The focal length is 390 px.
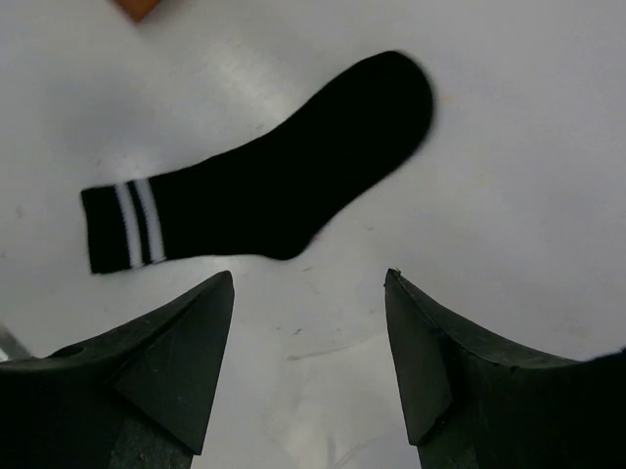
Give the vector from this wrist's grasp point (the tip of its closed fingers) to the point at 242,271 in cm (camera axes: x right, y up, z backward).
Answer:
(-6.1, -1.4, -17.2)

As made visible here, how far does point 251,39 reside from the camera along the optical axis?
32.0cm

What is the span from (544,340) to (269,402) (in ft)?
0.751

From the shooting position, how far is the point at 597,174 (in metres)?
0.301

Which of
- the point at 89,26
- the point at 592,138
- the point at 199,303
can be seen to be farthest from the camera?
the point at 89,26

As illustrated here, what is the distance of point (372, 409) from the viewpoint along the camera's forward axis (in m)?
0.312

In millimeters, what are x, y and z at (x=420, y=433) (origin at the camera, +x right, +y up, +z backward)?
(26, -52, -99)

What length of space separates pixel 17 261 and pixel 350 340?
0.983 feet

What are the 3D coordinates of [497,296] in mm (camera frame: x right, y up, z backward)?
(141, -51, -307)

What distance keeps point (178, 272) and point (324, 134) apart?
168mm

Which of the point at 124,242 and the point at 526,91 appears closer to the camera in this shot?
the point at 526,91

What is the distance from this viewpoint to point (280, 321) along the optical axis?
320mm

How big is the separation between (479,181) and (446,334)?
251 mm

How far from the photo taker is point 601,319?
0.988ft

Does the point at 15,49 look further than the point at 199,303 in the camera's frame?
Yes

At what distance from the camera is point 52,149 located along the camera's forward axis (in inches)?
13.09

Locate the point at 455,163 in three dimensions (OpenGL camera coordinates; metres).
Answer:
(0.108, 0.056, -0.308)

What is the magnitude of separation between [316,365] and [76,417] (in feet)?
0.896

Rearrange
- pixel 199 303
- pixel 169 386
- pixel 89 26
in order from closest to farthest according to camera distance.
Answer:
pixel 169 386, pixel 199 303, pixel 89 26

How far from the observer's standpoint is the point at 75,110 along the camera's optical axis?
33.1 centimetres

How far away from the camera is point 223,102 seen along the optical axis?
12.66 inches

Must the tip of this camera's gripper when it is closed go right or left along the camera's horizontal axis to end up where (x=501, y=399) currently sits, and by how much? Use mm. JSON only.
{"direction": "right", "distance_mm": 31}

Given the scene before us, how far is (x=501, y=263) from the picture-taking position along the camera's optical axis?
0.306 meters

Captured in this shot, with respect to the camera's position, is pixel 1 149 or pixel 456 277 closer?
pixel 456 277

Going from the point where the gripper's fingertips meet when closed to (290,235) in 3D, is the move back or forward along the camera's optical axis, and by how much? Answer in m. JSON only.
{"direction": "forward", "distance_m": 0.165}

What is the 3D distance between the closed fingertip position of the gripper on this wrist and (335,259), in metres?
0.168

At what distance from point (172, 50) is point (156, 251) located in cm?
17.2
